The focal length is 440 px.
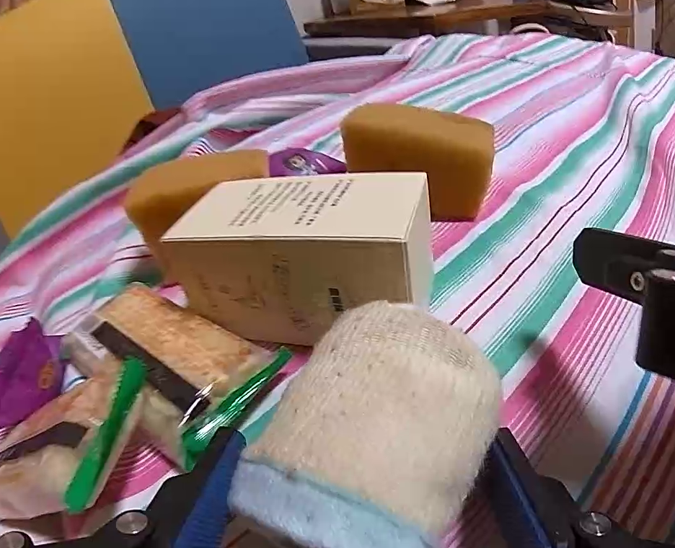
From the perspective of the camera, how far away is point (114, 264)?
0.767ft

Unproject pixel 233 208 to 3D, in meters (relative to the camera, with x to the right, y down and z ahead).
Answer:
(-0.040, -0.026, 0.168)

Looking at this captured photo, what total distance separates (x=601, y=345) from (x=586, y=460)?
5.0 centimetres

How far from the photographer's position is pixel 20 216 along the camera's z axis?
2.276ft

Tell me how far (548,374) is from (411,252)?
6.4 centimetres

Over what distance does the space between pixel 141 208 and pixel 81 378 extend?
0.08 m

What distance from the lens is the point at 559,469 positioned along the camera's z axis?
0.11 meters

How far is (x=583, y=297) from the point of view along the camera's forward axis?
0.16 m

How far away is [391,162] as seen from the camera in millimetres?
223

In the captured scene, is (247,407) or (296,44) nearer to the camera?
(247,407)

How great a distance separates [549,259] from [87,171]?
0.83 meters

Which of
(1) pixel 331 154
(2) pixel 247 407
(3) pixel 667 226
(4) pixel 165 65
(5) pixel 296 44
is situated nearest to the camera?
(2) pixel 247 407

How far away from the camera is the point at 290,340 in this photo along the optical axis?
0.555ft

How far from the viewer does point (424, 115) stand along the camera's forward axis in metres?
0.23

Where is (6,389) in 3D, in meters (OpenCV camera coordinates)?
(-0.140, 0.044, 0.144)

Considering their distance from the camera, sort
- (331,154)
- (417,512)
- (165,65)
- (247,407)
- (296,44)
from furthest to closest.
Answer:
(296,44), (165,65), (331,154), (247,407), (417,512)

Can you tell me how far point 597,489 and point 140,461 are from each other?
0.15 metres

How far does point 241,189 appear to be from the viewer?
0.18 m

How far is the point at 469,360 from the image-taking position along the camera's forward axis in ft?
0.33

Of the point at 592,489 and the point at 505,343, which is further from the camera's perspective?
the point at 505,343

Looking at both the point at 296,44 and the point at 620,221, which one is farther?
the point at 296,44

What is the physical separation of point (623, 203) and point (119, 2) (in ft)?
3.04

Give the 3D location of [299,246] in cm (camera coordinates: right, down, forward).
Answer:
(-1.2, -0.9, 14.2)
